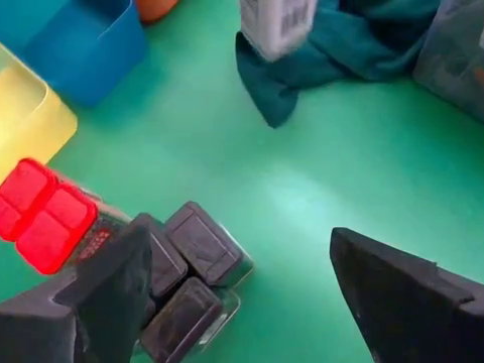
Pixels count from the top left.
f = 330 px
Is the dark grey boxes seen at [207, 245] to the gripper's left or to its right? Left!
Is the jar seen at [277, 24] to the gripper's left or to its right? Right!
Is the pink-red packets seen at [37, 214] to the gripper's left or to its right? Left!
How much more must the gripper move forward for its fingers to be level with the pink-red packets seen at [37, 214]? Roughly 14.2 cm ahead of the tips.
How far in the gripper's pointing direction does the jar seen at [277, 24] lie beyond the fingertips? Around 15.1 cm to go.
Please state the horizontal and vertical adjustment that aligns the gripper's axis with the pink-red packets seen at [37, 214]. Move the gripper 15.1 cm to the left and 6.0 cm down.
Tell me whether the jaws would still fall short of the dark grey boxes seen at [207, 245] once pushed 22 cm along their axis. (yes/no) no
